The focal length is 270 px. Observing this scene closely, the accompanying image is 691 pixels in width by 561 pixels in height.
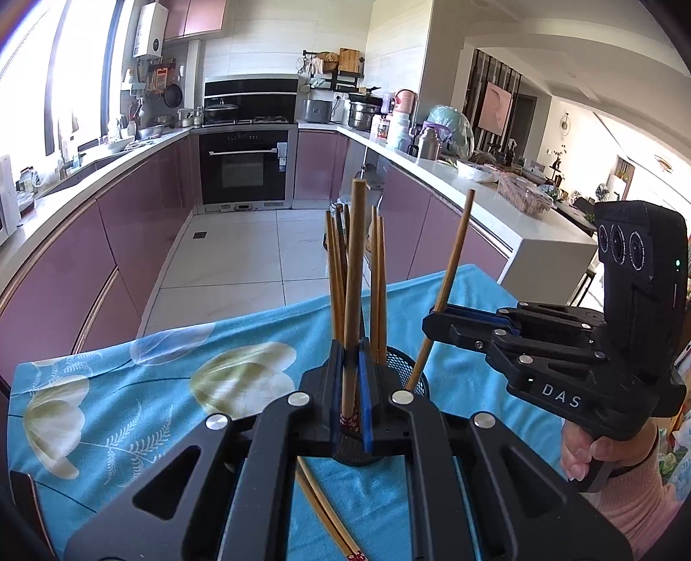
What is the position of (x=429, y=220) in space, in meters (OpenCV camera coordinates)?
(0.298, -0.212, 0.925)

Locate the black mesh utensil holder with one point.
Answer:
[398,365]

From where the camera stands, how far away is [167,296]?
127.5cm

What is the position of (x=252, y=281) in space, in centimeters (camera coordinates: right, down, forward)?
(-56.8, 1.5, 151.3)

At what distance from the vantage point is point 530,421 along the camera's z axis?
255 mm

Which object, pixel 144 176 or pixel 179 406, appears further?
pixel 144 176

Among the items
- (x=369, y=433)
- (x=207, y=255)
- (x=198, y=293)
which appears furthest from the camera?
(x=207, y=255)

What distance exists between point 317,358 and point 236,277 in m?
1.360

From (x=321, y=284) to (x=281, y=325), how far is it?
1245 mm

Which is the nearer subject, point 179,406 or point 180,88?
point 179,406

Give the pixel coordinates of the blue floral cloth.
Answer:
(130, 389)

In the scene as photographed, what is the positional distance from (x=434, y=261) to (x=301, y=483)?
844mm

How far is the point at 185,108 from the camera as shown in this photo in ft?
5.873

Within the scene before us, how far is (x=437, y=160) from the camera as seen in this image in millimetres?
1128

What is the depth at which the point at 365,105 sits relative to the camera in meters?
1.653

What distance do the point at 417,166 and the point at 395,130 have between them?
603mm

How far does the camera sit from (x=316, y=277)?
5.363ft

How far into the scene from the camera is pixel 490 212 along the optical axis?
0.635 metres

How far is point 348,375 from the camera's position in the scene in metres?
0.119
